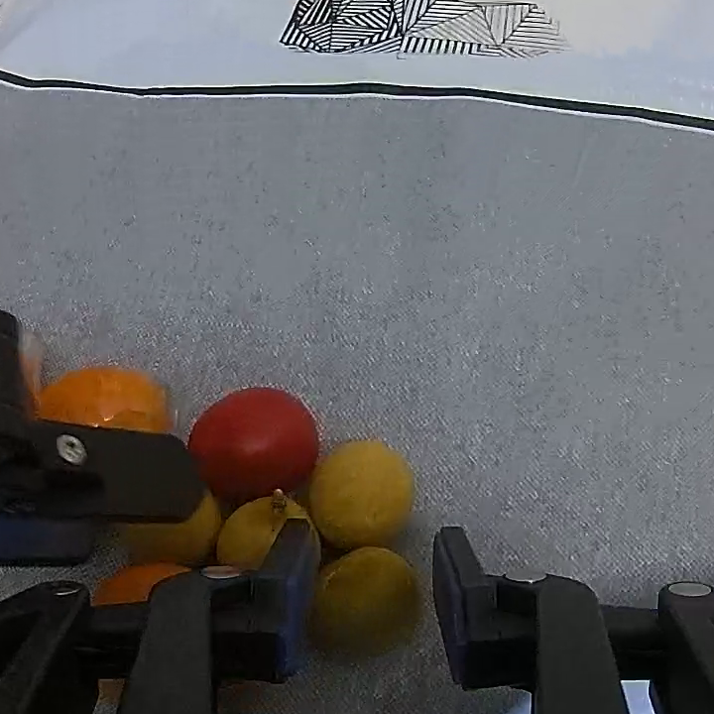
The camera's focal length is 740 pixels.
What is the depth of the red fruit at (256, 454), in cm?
19.4
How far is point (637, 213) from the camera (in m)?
0.236
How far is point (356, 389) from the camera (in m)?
0.211
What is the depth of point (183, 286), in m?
0.233
